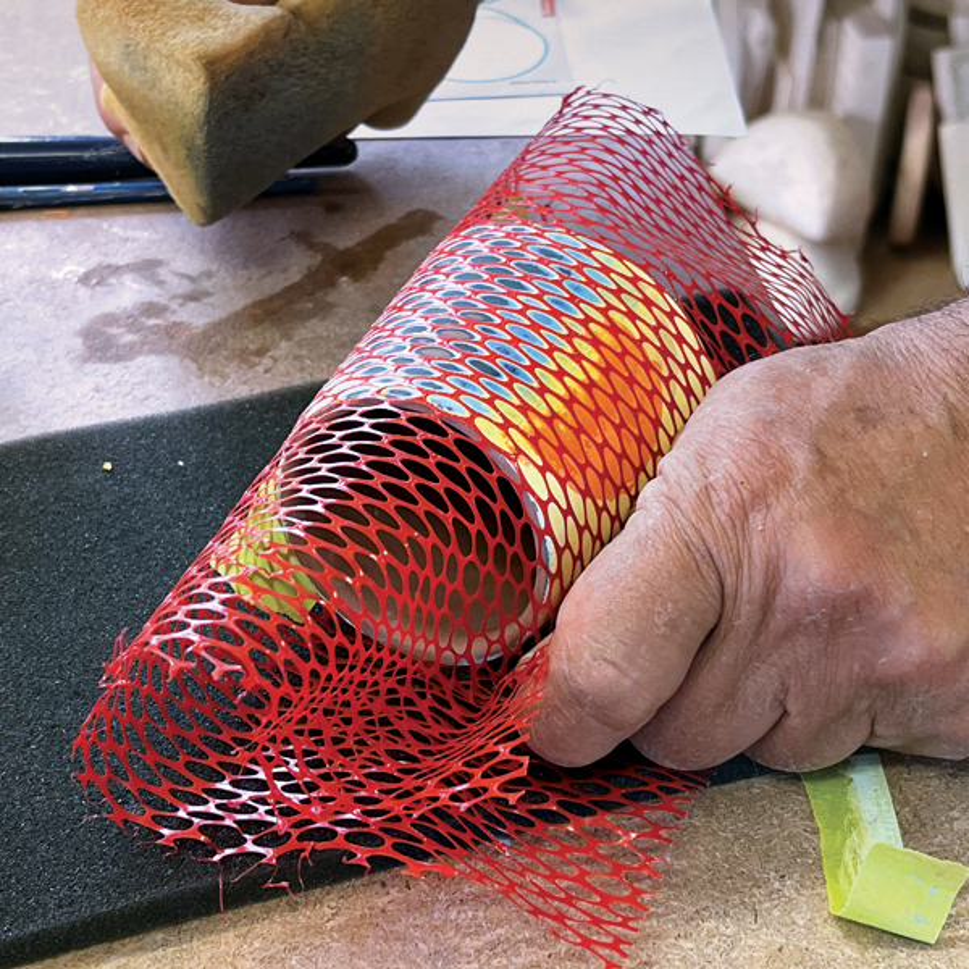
**Question:** what is distance of the red plastic mesh at pixel (457,545) to the camera
Tell me briefly.
**Answer:** Around 0.495 metres.

